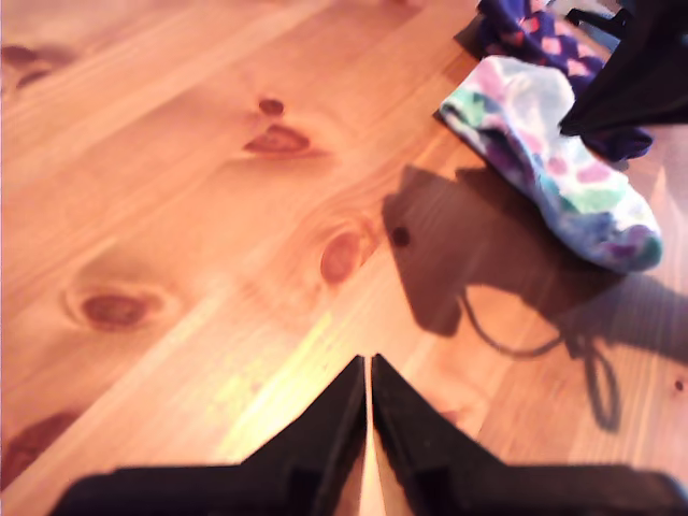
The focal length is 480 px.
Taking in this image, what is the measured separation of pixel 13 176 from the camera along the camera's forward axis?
21.7 cm

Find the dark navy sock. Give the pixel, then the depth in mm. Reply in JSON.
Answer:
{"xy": [527, 26], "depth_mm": 391}

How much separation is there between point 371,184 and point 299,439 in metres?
0.218

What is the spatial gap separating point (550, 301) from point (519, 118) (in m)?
0.135

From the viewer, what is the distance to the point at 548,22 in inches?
16.10

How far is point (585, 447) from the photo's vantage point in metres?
0.254

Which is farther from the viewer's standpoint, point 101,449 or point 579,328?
point 579,328

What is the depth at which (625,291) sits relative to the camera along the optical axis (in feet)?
1.056

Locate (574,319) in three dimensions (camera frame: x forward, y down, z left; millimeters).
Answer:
(294, 31, -131)

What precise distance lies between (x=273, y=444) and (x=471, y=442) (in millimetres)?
35

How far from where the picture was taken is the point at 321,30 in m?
0.341

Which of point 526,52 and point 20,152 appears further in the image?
point 526,52

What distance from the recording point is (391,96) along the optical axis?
1.094 feet

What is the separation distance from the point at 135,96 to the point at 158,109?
0.013 metres

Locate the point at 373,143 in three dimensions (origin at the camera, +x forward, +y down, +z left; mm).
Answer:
(306, -78, -11)

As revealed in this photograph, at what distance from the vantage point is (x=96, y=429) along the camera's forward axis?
0.183 meters

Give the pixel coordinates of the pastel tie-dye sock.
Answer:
(548, 161)

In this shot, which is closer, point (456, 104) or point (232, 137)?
point (232, 137)

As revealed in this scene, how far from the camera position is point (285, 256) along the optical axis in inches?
9.68
